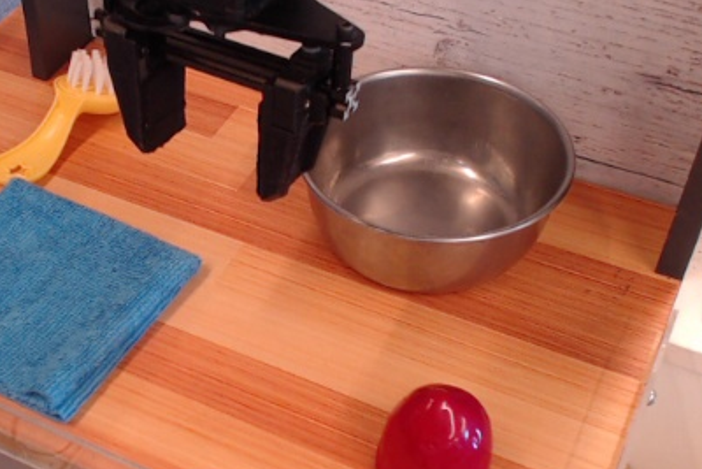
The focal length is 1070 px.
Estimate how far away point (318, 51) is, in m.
0.347
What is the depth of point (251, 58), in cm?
35.7
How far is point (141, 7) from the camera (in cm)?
36.7
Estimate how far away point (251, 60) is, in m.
0.356
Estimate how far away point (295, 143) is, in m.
0.353
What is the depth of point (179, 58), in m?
0.370
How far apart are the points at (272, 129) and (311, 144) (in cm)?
3.0
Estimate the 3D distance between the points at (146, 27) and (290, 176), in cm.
7.2
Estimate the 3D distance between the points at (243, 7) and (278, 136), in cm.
4.3
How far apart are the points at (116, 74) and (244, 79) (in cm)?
4.9
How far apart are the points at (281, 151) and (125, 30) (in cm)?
6.8
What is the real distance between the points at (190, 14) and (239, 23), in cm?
1.7
